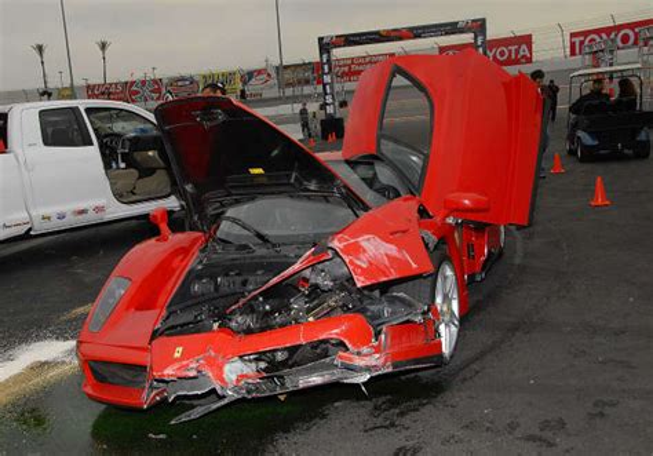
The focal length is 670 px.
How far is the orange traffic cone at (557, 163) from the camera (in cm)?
1219.9
